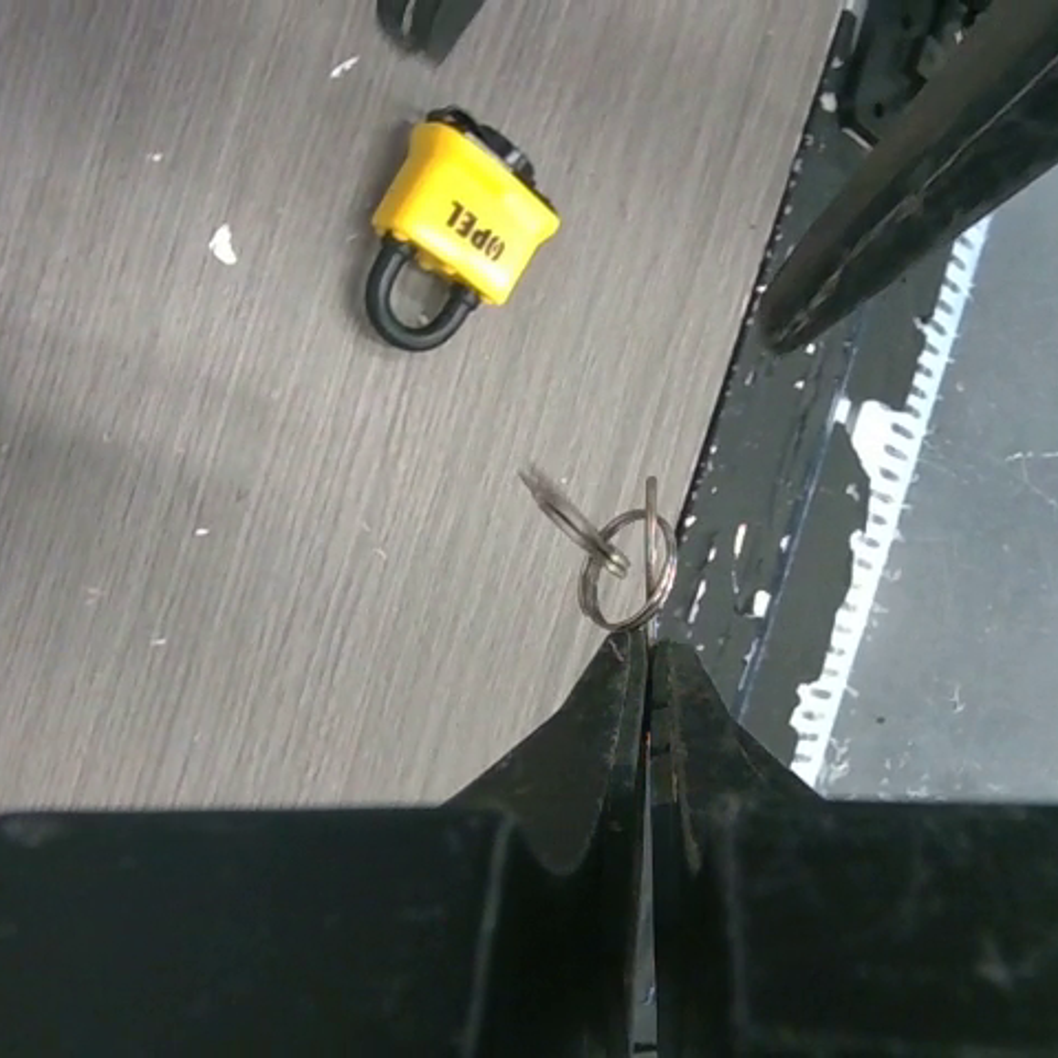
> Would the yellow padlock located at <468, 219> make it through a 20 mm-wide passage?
No.
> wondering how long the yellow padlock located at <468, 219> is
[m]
0.070 m.
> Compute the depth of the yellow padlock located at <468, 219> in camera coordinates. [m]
0.285 m.
